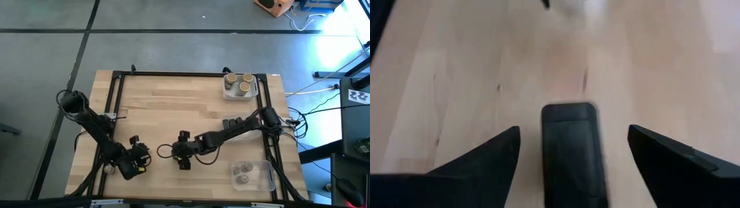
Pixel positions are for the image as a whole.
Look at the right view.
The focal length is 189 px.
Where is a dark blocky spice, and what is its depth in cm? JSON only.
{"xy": [571, 147], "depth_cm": 8.9}
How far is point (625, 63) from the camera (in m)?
0.198
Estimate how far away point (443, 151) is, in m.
0.168
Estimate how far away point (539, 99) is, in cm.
18.5
